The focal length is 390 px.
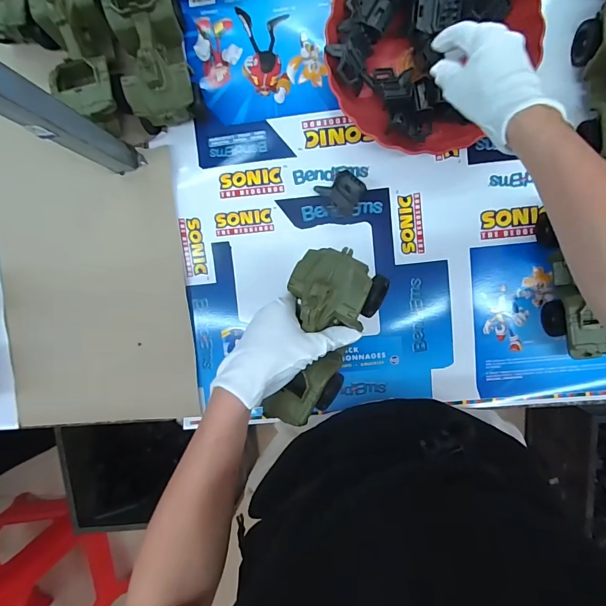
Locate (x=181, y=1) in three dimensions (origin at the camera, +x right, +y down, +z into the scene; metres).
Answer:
(-0.157, -0.391, 0.535)

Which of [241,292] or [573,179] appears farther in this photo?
[241,292]

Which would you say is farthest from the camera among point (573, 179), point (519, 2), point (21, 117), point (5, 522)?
point (5, 522)

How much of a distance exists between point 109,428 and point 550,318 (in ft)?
3.65

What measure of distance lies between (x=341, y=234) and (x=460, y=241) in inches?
6.13

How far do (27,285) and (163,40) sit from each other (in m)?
0.40

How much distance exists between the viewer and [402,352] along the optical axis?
1.698ft

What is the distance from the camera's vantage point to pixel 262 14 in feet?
1.72

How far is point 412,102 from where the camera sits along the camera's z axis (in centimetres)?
48.2

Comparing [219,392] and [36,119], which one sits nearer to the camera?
[219,392]

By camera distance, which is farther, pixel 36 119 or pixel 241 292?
pixel 241 292

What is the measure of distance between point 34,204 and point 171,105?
0.28 meters

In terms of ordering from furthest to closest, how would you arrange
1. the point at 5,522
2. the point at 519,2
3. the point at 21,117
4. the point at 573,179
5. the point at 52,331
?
1. the point at 5,522
2. the point at 52,331
3. the point at 519,2
4. the point at 21,117
5. the point at 573,179

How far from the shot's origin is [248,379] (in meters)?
0.33

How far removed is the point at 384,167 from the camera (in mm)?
514

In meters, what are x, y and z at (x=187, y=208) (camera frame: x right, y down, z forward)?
(-0.155, -0.126, 0.540)

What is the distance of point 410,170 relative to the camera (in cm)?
50.9

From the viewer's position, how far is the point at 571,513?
914mm

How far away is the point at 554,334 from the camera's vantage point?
471mm

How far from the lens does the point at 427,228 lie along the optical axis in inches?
20.08

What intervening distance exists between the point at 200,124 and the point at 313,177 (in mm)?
168

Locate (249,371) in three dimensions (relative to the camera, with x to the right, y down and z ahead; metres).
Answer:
(-0.046, 0.061, 0.338)

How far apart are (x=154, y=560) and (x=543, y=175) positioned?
0.44 meters
